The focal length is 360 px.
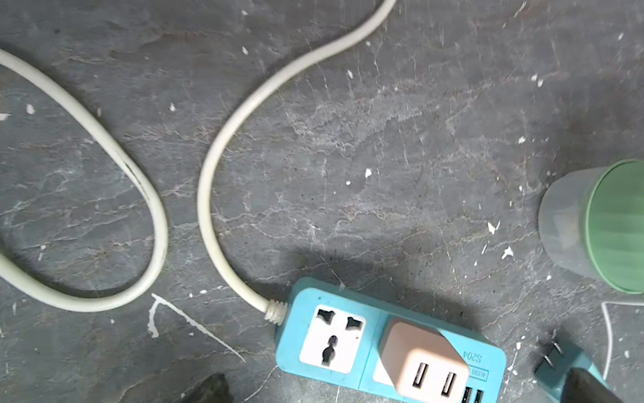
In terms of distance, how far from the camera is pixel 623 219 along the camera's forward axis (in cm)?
19.9

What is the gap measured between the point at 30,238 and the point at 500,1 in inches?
14.26

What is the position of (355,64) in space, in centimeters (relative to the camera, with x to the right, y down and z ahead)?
(2.7, -9.6, 26.9)

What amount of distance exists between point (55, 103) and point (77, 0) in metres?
0.060

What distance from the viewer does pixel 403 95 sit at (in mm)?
272

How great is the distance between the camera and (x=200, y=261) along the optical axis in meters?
0.258

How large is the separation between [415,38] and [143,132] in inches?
7.83

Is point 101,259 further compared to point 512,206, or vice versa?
point 512,206

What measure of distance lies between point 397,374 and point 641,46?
370 millimetres

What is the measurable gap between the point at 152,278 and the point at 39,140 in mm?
98

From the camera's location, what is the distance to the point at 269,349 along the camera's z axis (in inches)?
10.32

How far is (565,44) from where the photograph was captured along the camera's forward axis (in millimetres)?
289

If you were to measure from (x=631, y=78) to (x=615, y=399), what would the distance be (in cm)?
35.8

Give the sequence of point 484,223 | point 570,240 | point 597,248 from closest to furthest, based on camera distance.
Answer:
point 597,248
point 570,240
point 484,223

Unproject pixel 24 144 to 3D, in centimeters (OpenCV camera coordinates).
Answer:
(-16.6, -3.1, 24.9)

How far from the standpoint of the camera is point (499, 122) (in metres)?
0.281

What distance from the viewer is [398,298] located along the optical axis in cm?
27.1

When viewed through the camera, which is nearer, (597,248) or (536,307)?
(597,248)

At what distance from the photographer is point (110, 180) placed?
0.253 m

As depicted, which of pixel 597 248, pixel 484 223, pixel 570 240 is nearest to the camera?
pixel 597 248

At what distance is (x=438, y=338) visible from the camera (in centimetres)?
21.3

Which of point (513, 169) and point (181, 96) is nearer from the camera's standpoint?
point (181, 96)

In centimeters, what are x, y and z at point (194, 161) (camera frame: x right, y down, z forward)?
(-7.9, -2.5, 25.8)
